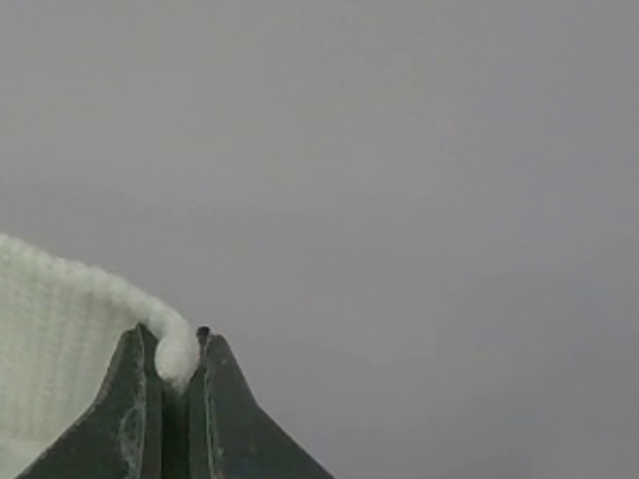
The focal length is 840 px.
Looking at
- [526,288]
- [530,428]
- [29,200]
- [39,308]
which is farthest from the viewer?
[29,200]

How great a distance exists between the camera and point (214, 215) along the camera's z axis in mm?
328

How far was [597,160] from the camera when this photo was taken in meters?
0.256

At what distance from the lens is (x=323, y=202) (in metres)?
0.304

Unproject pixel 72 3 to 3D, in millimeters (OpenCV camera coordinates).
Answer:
(-90, -86, 296)

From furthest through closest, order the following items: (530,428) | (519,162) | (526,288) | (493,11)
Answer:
(530,428) > (526,288) > (519,162) > (493,11)

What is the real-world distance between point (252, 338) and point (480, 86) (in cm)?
15.5

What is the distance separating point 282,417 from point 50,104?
0.172 m

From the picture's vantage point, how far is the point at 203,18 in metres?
0.278

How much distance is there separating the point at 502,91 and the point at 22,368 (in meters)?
0.156

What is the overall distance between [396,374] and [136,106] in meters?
0.145

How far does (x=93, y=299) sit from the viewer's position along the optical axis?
16.9cm

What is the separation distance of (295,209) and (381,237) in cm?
3.3

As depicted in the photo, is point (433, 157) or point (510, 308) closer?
point (433, 157)

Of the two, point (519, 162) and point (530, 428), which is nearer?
point (519, 162)

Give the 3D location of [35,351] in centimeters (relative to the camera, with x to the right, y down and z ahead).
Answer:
(-6.6, 2.6, 18.8)

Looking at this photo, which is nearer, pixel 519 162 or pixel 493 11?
pixel 493 11

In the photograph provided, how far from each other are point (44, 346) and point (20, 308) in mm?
11

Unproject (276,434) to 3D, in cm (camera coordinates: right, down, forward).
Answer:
(-0.5, 2.3, 9.9)

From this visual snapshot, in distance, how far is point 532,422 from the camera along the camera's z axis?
32.4 cm

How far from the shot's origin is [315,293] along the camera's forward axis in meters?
0.330

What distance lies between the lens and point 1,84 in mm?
333

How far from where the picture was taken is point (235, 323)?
1.177 ft
